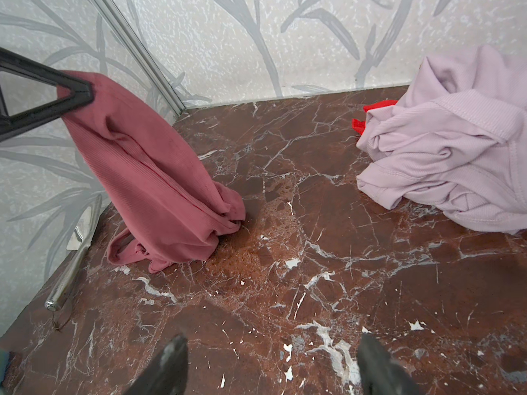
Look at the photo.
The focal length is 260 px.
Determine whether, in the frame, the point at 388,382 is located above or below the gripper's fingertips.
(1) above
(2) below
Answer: 2
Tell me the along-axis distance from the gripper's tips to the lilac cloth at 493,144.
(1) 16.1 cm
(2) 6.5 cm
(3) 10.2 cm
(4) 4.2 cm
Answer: 1
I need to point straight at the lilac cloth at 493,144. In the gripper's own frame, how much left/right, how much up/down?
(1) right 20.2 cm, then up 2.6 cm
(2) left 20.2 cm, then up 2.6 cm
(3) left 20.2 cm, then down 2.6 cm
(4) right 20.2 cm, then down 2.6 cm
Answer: 1
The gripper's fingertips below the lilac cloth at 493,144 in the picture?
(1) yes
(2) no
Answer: 1
